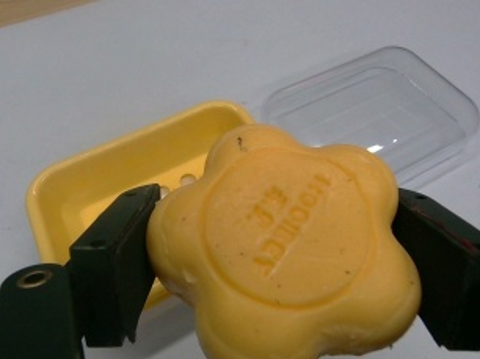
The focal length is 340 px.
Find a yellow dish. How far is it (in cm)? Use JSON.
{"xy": [157, 154], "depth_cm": 20.2}
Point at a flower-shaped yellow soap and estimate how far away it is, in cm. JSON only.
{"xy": [276, 253], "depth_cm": 6.7}
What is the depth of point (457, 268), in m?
0.07
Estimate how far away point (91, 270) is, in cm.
6.6
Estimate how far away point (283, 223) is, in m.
0.07
